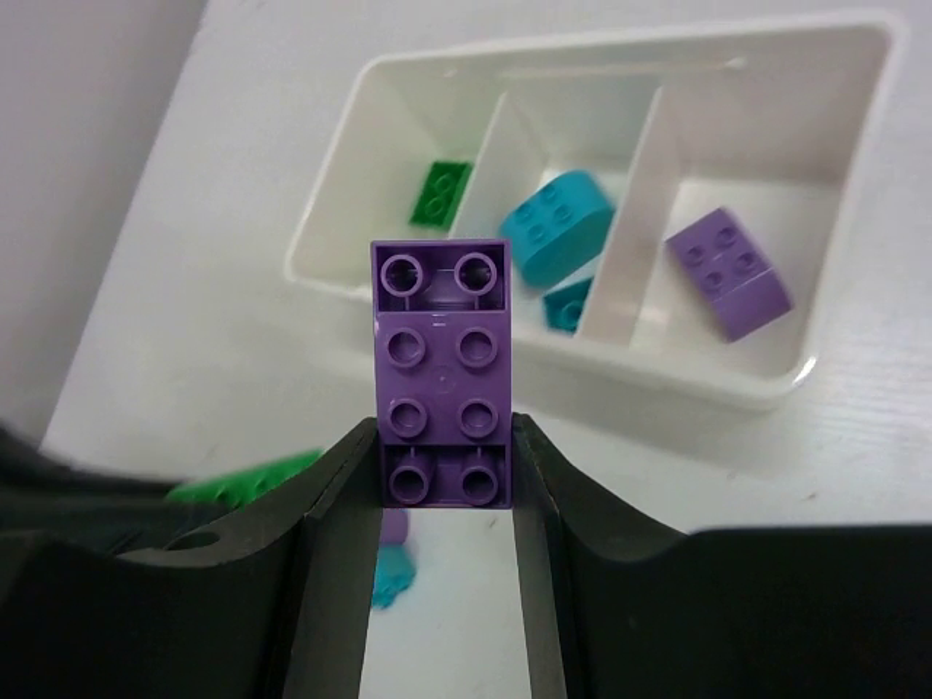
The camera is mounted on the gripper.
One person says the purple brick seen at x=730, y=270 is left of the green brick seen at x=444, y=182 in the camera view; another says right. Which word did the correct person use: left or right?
Right

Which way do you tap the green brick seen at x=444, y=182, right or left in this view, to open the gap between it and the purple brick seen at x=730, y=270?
Left

